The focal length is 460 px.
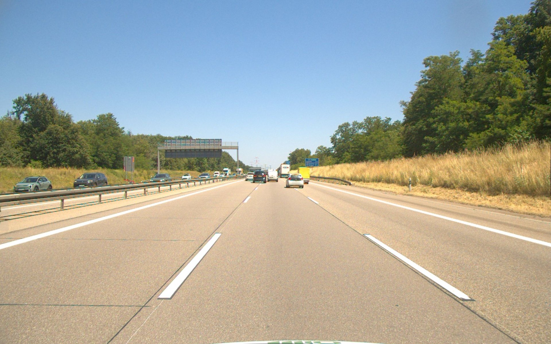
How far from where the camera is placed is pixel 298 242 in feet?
33.1

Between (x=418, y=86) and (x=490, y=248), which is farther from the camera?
(x=418, y=86)

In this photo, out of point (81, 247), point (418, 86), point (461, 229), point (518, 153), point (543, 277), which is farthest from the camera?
point (418, 86)

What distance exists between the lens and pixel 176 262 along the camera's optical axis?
7736 mm

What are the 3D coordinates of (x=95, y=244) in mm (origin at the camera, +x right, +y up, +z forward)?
(-3775, -1469, 9475)

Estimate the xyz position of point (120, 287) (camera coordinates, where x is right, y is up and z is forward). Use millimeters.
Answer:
(-2042, -1450, 5926)

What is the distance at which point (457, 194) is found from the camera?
27.7m

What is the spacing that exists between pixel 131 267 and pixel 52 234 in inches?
184

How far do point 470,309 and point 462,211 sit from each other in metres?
14.7

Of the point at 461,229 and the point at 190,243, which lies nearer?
the point at 190,243

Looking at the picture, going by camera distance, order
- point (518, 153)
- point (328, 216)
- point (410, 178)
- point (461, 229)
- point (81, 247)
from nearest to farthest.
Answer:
point (81, 247) → point (461, 229) → point (328, 216) → point (518, 153) → point (410, 178)

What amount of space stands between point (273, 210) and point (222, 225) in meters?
5.23

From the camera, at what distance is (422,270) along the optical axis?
7298mm

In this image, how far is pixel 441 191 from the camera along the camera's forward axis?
3102 centimetres

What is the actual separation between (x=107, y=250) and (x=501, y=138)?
47.3 m

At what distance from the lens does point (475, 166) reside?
30403mm

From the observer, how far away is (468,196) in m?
26.6

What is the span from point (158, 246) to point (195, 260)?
4.92ft

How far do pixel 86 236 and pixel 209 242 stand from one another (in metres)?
2.82

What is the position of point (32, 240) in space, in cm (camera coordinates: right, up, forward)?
(-533, -146, 998)

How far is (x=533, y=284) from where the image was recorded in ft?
20.9

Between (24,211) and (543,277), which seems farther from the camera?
(24,211)

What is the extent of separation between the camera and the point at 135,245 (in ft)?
31.2
